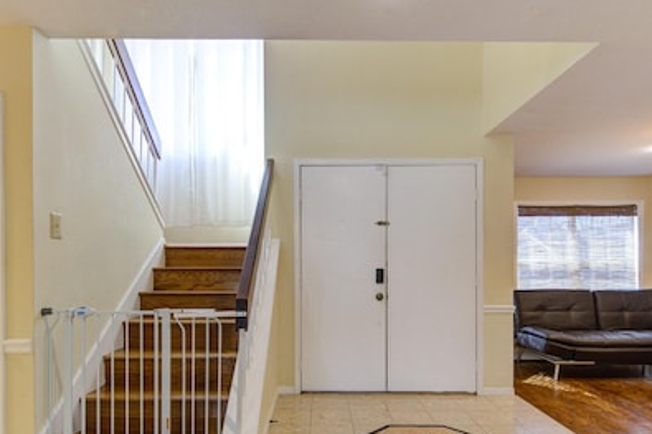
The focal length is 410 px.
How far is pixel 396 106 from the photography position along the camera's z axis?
389 cm

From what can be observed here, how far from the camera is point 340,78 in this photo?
3.93 metres

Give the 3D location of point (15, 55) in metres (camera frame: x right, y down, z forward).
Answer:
(-1.57, -0.80, 2.16)

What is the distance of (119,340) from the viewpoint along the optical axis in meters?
2.87

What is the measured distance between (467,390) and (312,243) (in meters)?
1.92

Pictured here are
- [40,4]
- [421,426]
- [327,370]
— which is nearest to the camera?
[40,4]

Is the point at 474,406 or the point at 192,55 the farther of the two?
the point at 192,55

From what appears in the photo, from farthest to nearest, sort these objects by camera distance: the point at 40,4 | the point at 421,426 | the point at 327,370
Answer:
the point at 327,370 → the point at 421,426 → the point at 40,4

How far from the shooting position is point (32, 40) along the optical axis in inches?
85.6

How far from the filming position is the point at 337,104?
3895 millimetres

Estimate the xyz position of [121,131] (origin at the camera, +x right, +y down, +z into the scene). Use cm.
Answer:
(-153, -62, 314)

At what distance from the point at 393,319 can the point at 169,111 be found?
9.68 feet

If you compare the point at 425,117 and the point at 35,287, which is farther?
the point at 425,117

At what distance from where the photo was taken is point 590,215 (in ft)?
18.1

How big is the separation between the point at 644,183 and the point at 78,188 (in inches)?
251

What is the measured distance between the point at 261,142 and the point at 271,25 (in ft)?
6.83

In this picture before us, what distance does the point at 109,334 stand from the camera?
2.73 m

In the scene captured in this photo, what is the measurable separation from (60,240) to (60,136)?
0.58m

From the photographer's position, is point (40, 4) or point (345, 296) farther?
point (345, 296)

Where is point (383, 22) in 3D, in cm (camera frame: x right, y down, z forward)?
(28, -95, 221)

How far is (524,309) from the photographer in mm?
4807

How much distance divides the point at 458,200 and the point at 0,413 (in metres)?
3.56

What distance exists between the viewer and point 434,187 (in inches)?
149
